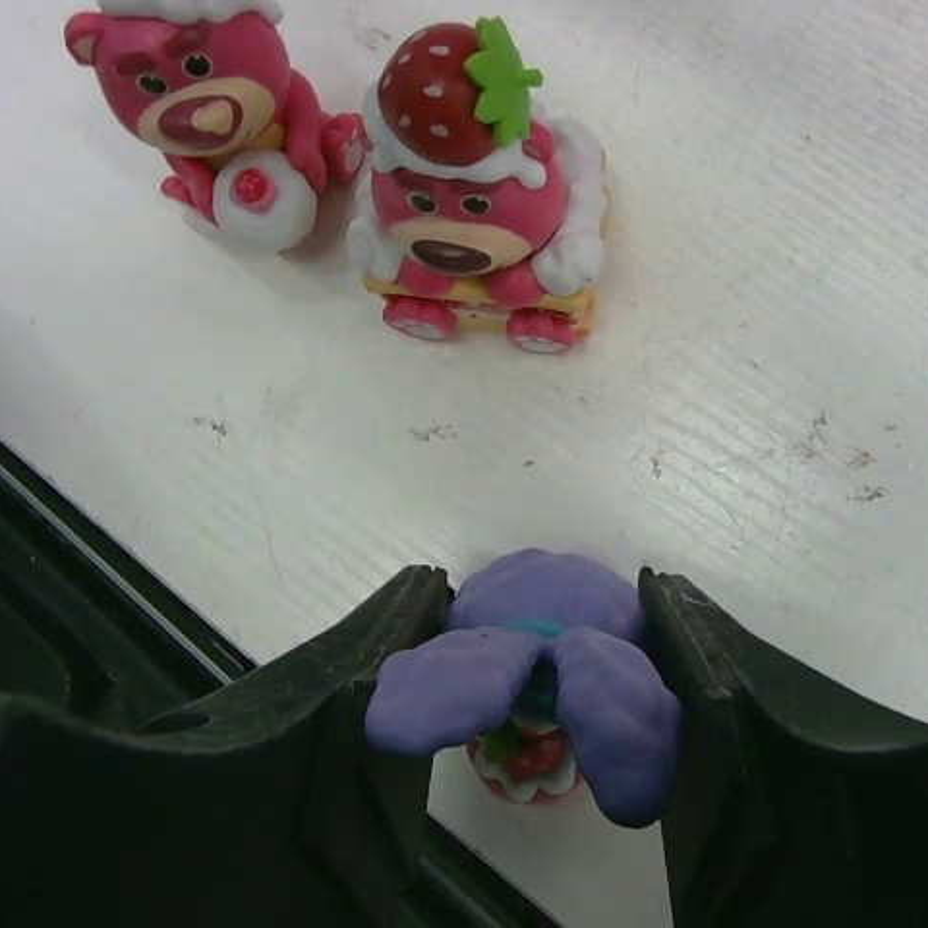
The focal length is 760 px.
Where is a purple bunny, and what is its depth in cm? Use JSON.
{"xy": [478, 677], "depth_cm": 8.8}
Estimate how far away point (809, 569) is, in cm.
16.4
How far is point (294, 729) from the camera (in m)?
0.068
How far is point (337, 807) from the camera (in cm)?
7.7
